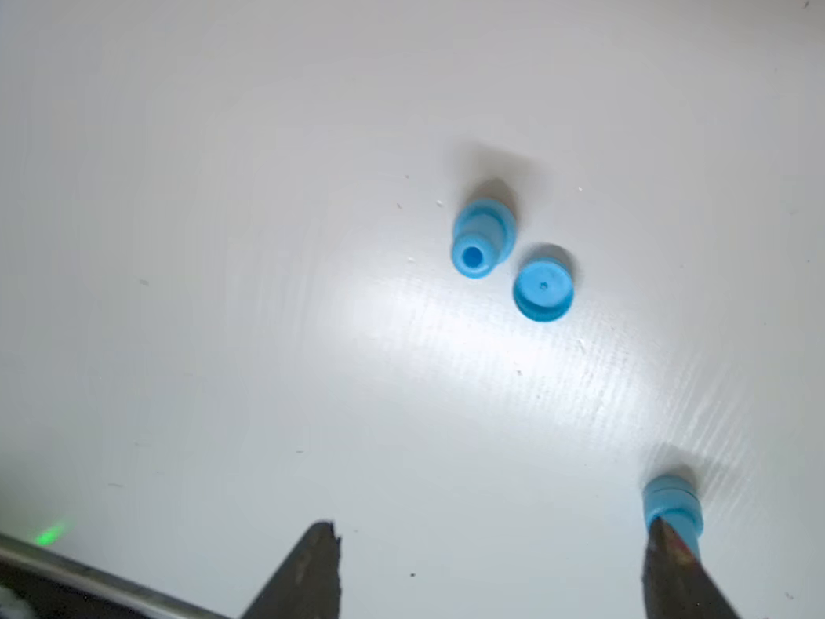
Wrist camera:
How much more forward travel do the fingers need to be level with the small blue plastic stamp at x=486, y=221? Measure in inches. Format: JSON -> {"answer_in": 5.3}
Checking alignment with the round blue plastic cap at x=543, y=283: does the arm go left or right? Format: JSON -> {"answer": "right"}
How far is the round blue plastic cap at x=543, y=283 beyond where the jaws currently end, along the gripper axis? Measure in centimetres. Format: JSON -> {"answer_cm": 14.1}
